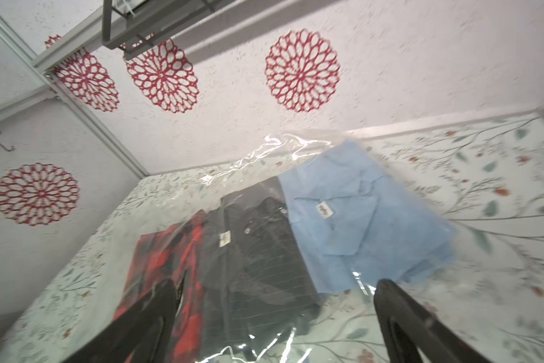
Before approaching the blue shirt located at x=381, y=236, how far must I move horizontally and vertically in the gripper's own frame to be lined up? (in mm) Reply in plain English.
To line the gripper up with the blue shirt located at x=381, y=236 in its own frame, it should move 151 millimeters to the right and 123 millimeters down.

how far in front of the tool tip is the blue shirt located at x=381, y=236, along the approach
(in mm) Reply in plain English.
The blue shirt located at x=381, y=236 lies ahead of the gripper tips, along the gripper axis, by 171 millimeters.

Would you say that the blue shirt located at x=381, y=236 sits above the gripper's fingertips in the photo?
Yes.

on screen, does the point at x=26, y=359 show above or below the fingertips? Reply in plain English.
The point at x=26, y=359 appears below the fingertips in the 2D image.

